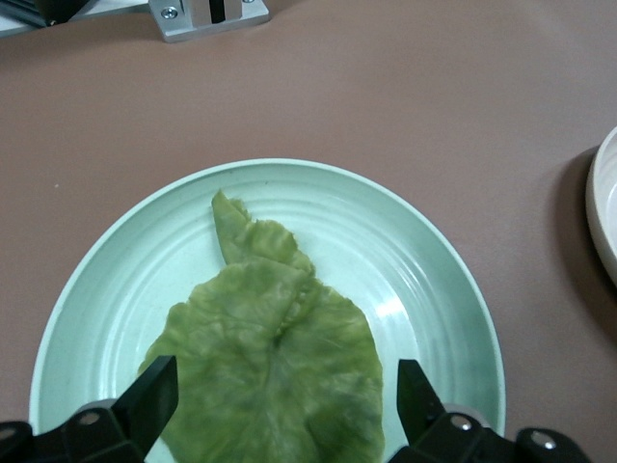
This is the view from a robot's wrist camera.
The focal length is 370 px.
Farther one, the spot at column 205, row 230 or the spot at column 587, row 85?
spot at column 587, row 85
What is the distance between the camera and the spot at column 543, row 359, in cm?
19.8
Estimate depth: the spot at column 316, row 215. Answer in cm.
20.4
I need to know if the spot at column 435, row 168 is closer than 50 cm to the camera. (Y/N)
Y
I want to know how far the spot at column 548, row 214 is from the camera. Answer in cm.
23.8
